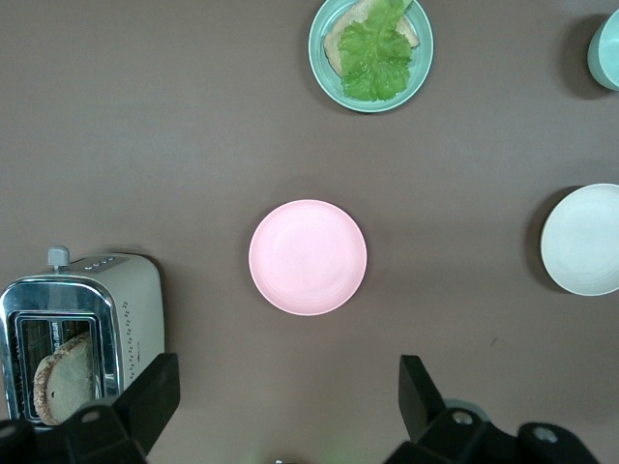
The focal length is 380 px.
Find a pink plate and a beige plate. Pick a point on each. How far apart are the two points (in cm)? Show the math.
Pink plate: at (308, 257), depth ≈ 65.5 cm
Beige plate: at (582, 240), depth ≈ 64.7 cm
Difference across the image ≈ 47.9 cm
Depth difference = 65.5 - 64.7 = 0.8 cm
Total distance = √(difference across the image² + depth difference²) = √(47.9² + 0.8²) = 47.9 cm
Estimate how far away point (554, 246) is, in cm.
64.4
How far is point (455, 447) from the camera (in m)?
0.09
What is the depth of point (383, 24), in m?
0.57
